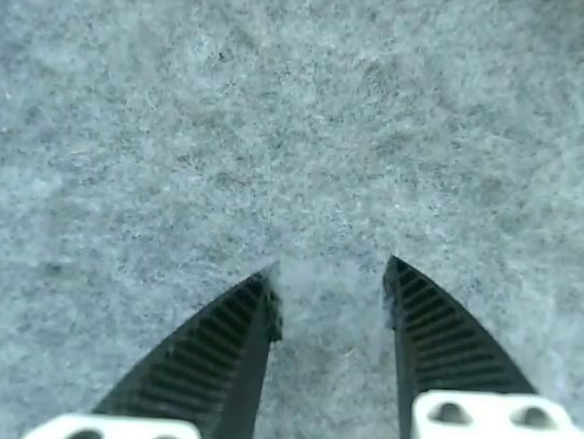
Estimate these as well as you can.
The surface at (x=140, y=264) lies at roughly 137 millimeters from the camera.
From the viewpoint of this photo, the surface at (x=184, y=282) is 135 millimeters away.
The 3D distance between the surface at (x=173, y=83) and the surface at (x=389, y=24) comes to 62 millimeters.
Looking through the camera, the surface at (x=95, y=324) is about 138 millimeters away.
